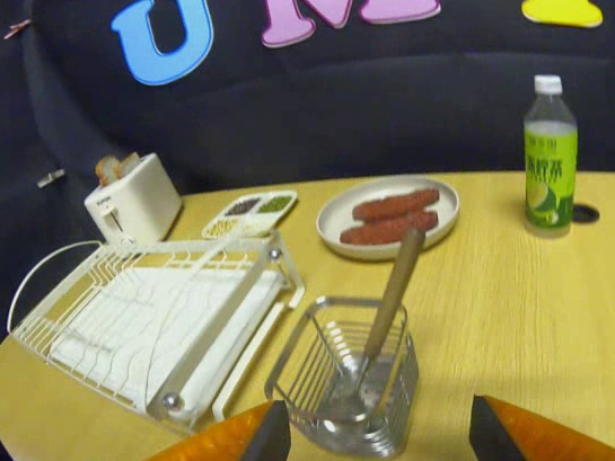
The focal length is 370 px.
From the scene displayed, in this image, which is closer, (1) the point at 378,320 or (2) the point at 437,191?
(1) the point at 378,320

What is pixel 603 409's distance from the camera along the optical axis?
6.87 inches

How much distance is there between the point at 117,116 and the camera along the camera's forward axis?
0.881m

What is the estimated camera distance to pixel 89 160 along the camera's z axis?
1.012 meters

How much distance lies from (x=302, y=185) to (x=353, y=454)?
0.584 meters

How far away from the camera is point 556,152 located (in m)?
0.309

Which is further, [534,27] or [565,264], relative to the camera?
[534,27]

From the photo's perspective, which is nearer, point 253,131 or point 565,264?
point 565,264

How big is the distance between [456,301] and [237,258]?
12.64 inches

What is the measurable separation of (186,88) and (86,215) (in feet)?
2.131

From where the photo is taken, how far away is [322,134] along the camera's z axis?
2.386 ft

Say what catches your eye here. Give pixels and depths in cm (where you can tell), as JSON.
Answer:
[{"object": "spoon", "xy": [388, 302], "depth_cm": 23.1}, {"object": "white toaster", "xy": [133, 198], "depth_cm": 63.2}, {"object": "green-labelled bottle", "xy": [550, 161], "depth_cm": 31.8}, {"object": "wire basket", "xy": [346, 379]}, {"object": "white dish rack", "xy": [163, 330], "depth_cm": 44.9}, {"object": "small divided tray", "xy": [251, 212], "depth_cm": 65.1}]

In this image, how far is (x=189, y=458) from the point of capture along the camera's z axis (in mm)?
91

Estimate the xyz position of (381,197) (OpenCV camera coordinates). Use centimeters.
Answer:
(11.2, -5.8, 55.6)

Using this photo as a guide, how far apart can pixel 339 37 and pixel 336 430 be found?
679 millimetres

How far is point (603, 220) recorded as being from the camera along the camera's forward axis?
34.8 centimetres

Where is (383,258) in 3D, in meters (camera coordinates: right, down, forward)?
(0.089, 0.038, 0.428)

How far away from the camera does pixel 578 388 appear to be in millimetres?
202
